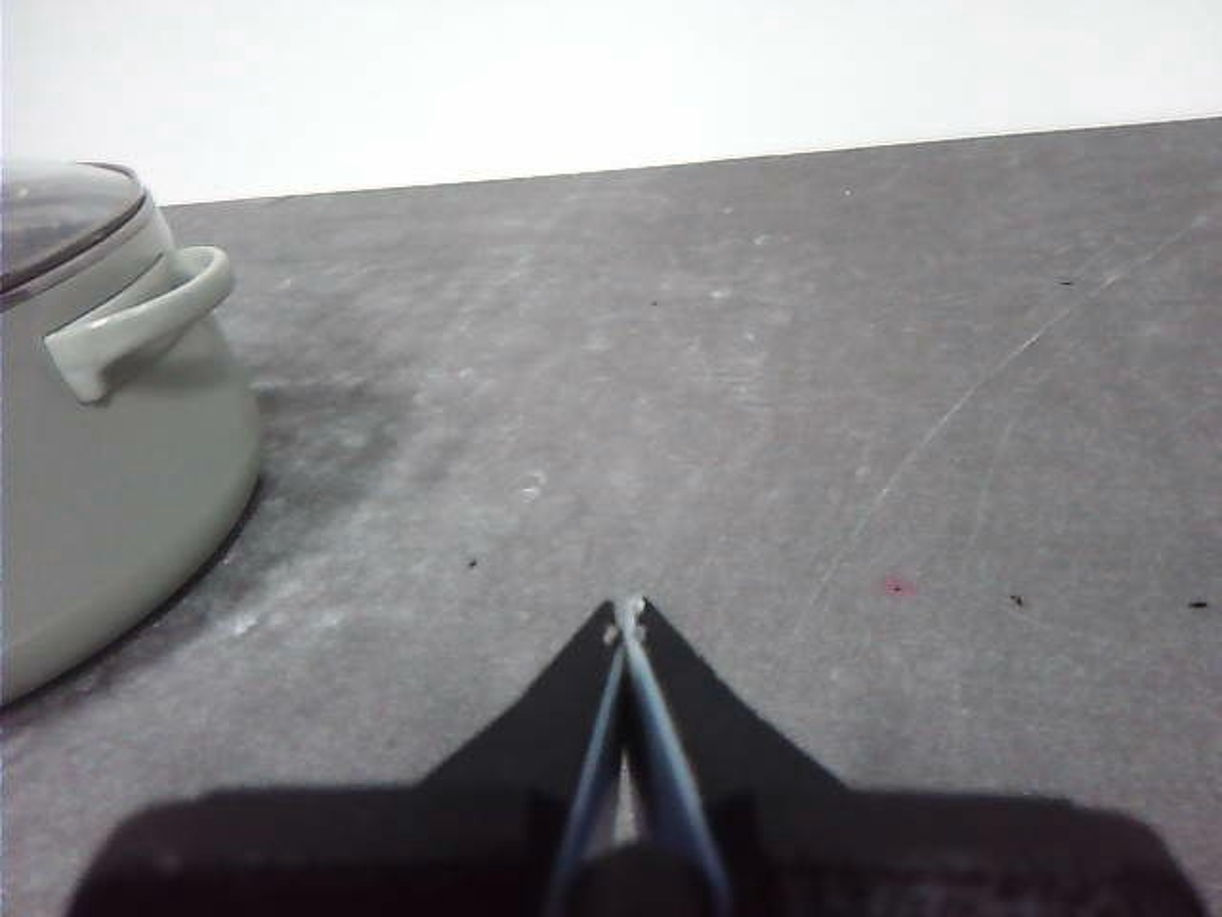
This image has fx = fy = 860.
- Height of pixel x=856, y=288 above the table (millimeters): 0
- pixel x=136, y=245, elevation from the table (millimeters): 129
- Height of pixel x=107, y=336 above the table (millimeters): 118
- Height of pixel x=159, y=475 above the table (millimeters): 61
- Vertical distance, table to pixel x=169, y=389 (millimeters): 85
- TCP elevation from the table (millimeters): 118
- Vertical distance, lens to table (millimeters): 213
